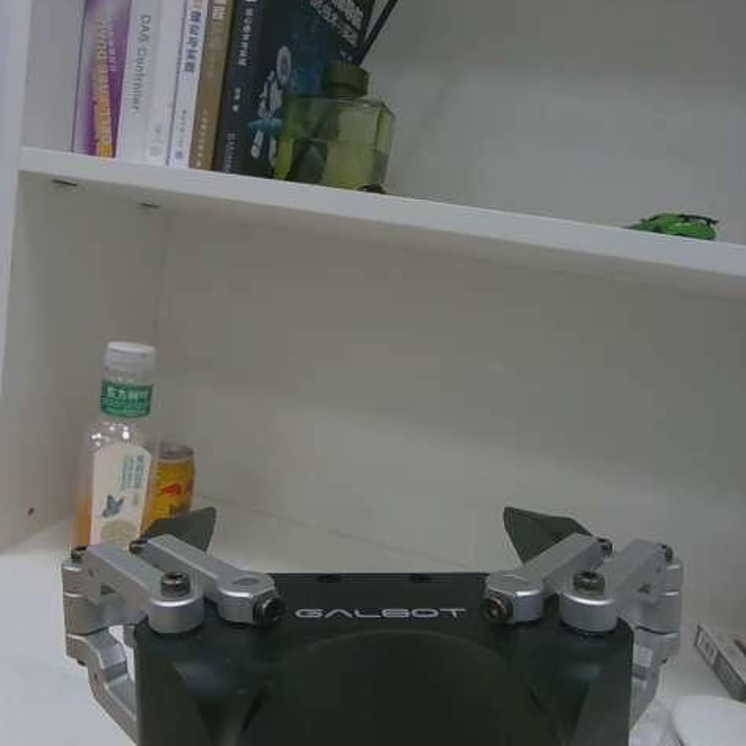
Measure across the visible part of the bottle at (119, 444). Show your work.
Physical span ≈ 5.7 cm
Edges: (83, 441), (155, 448)
Span in the image = sqrt((155 - 83)^2 + (448 - 441)^2) = 72 px
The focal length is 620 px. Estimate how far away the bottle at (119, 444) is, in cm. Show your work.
Depth = focal length * physical span / span in the image = 620 * 5.7 / 72 = 49.1 cm
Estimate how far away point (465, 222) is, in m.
0.400
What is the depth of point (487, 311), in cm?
63.1
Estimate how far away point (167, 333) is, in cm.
72.4
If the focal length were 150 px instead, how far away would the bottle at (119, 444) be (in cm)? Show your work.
Depth = focal length * physical span / span in the image = 150 * 5.7 / 72 = 11.9 cm
